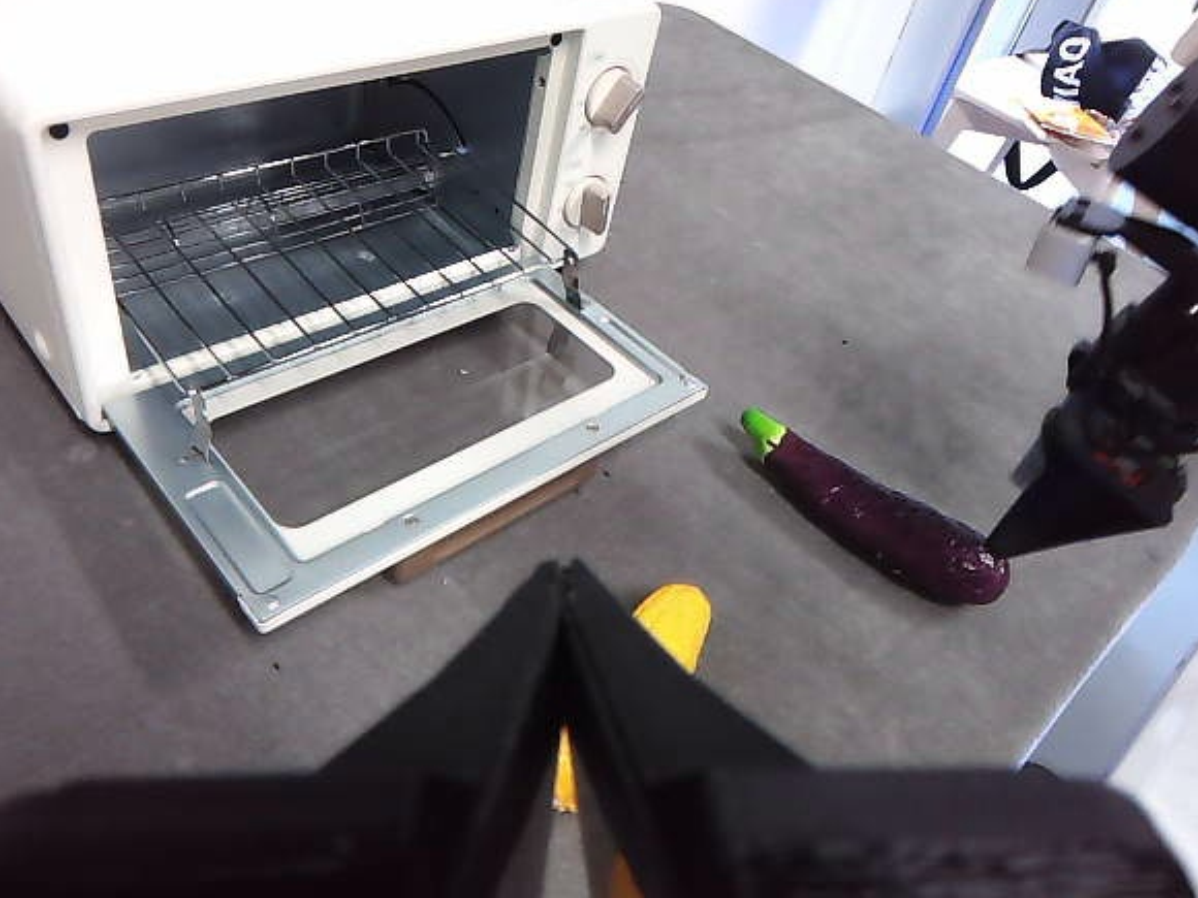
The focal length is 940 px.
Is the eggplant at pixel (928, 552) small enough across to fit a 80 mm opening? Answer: Yes.
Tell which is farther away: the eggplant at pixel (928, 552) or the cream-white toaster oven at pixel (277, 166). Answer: cream-white toaster oven
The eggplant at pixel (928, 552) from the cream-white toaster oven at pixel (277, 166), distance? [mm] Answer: 484
